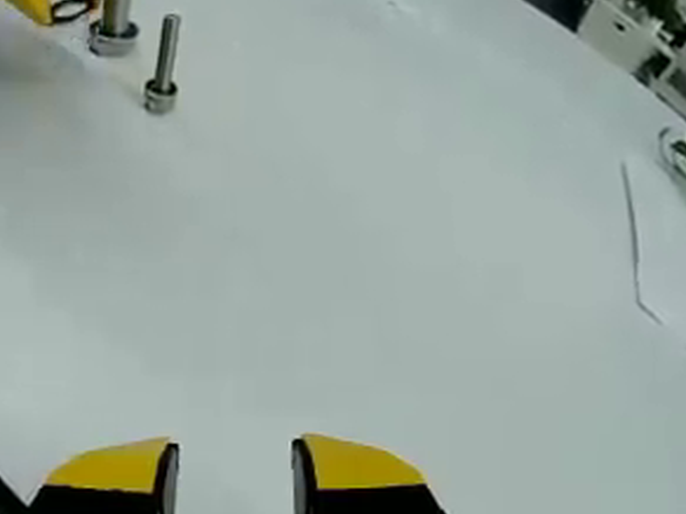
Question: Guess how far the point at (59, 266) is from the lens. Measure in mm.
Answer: 185 mm

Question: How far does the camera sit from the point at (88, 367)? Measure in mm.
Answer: 165 mm

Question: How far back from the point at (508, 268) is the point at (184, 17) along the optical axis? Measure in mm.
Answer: 60 mm

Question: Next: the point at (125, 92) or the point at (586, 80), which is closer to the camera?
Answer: the point at (125, 92)

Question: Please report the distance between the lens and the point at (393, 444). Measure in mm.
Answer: 197 mm

